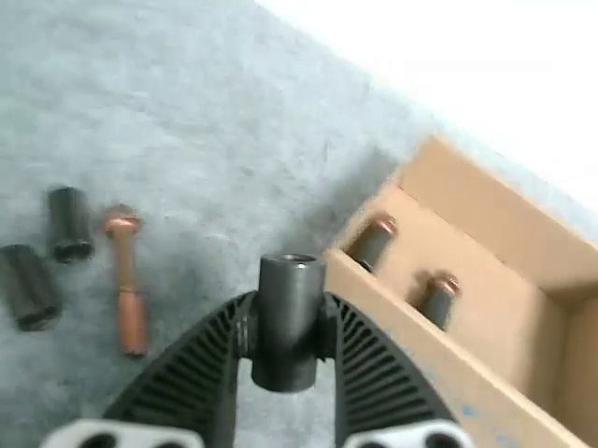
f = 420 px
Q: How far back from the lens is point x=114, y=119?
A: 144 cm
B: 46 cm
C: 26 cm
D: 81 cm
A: C
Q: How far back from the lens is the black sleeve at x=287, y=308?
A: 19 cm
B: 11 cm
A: B
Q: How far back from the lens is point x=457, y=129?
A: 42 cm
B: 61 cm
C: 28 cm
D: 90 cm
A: A
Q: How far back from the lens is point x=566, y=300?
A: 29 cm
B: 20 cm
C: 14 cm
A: A
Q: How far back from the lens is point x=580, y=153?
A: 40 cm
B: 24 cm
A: A
